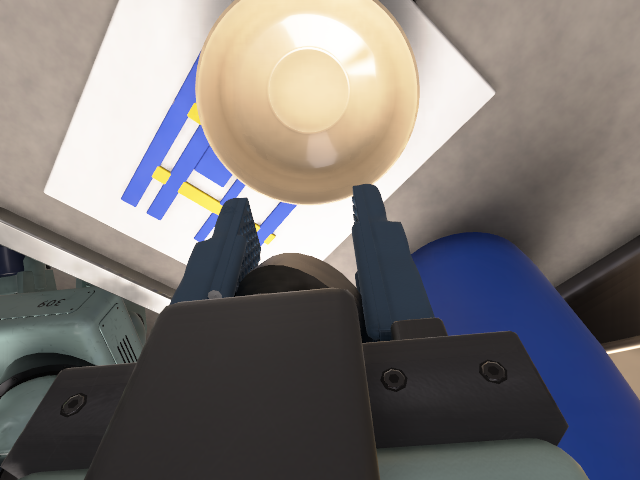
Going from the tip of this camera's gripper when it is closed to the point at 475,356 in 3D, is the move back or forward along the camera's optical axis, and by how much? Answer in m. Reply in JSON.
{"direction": "back", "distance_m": 0.090}

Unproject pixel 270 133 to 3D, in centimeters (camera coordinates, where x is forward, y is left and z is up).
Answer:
(29.5, 4.0, 8.6)

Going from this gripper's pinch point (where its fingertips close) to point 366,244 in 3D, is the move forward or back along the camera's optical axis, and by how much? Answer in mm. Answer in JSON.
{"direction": "back", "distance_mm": 42}

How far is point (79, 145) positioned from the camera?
31.2cm

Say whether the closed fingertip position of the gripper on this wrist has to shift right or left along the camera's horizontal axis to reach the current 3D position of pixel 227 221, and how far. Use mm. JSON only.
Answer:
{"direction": "left", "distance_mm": 28}

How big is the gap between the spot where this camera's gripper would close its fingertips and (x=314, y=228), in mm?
210

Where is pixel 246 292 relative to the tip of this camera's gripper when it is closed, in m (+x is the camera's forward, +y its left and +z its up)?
(-0.050, 0.015, -0.025)

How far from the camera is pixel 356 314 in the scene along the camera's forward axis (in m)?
0.053

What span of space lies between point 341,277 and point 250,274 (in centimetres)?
2.7

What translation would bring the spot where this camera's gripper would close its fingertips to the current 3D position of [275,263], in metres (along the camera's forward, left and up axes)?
(-0.056, 0.006, -0.016)

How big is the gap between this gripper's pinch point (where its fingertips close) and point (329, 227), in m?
0.210

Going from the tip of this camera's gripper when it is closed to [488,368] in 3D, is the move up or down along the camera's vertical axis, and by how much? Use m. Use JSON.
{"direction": "down", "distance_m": 0.032}

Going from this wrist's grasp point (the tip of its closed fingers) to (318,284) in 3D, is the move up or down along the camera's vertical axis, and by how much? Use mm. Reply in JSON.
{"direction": "down", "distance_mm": 21}

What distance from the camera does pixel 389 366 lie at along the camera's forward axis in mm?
69

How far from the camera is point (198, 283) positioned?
10.8cm

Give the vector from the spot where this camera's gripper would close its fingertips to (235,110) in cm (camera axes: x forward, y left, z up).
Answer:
(11.9, 5.8, 8.9)

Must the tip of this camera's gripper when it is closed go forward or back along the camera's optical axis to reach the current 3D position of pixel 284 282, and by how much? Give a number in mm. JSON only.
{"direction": "back", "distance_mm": 59}

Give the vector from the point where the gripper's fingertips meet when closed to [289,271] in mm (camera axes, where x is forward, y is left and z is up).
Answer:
(-59, 1, -18)
